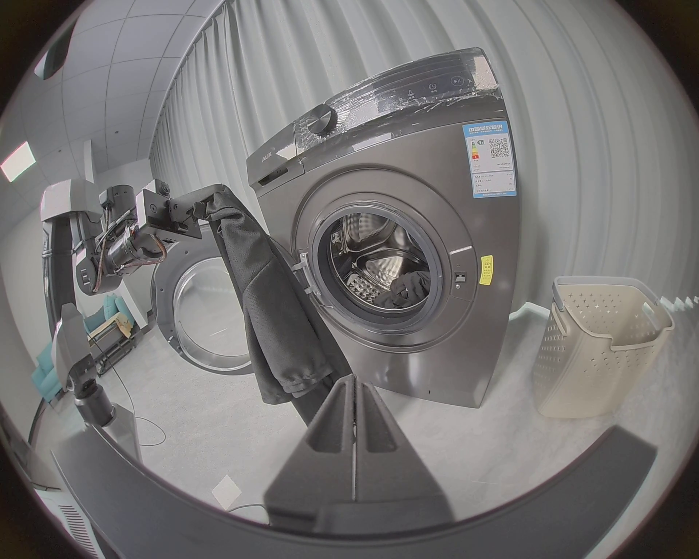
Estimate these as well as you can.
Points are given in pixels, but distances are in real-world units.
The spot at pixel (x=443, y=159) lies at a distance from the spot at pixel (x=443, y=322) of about 32 centimetres.
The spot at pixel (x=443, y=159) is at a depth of 24 centimetres.
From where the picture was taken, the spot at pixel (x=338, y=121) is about 28 centimetres away.
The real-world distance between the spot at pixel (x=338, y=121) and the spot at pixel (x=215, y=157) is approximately 160 centimetres.
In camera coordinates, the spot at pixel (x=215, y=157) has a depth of 119 centimetres.
